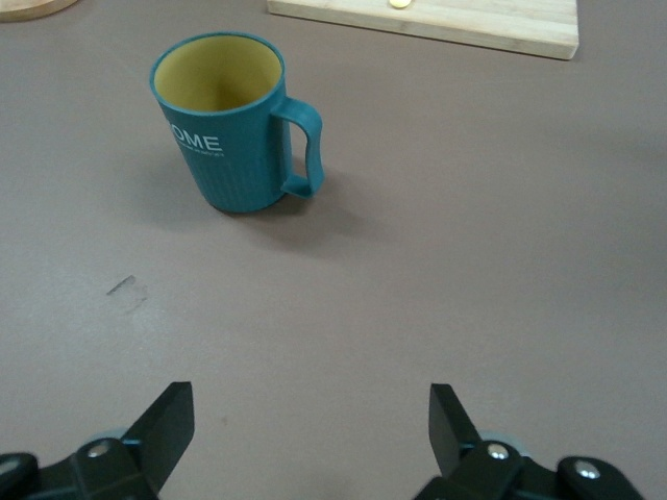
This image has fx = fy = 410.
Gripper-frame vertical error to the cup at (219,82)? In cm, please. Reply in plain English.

The gripper's vertical error to the cup at (219,82), expressed in its own frame, is 17.4 cm up.

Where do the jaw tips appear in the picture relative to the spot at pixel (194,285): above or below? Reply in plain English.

The jaw tips appear below the spot at pixel (194,285) in the picture.

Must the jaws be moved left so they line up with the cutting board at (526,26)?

no

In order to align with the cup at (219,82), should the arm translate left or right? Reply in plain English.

To grasp the cup at (219,82), the jaws have to slide left.

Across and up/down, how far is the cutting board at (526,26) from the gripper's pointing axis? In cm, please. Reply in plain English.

Aligning the claw with the cutting board at (526,26) in the end effector's frame takes 20.7 cm to the right and 27.5 cm up.

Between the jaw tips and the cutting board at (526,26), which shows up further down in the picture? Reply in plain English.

In the picture, the jaw tips appear further down.

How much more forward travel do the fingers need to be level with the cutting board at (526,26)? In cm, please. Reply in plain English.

Moving straight along its axis, the tool tip reaches the level of the cutting board at (526,26) after 27.6 cm.

